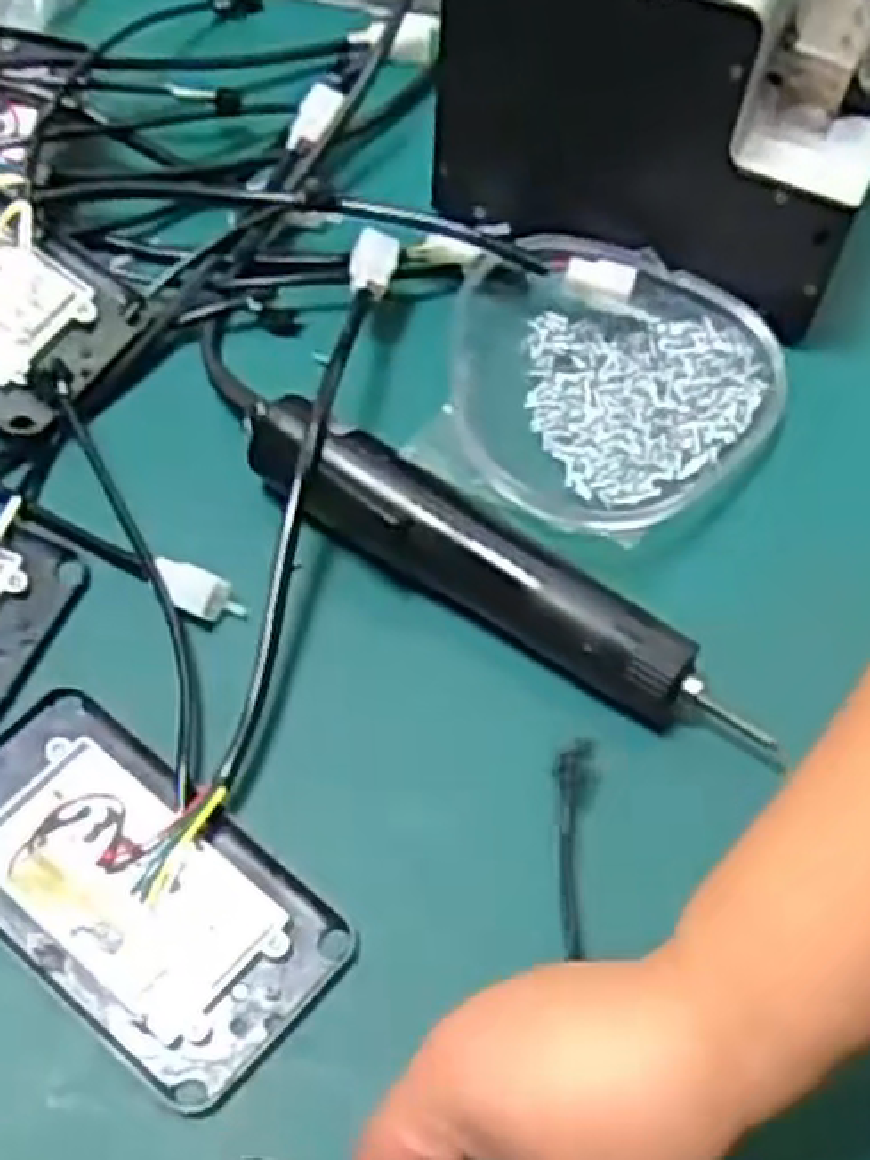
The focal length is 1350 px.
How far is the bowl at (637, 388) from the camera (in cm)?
56.7
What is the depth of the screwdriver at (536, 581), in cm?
52.3
